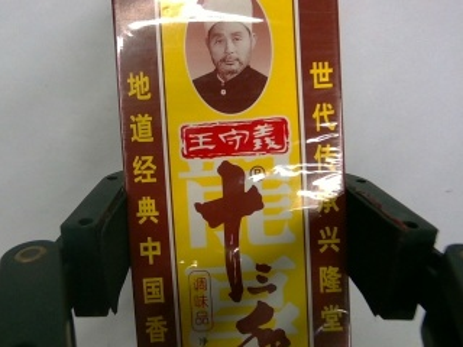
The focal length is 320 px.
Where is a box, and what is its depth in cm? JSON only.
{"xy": [229, 68], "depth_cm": 7.8}
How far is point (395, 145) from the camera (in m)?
0.165
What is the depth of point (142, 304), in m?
0.082
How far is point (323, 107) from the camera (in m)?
0.079
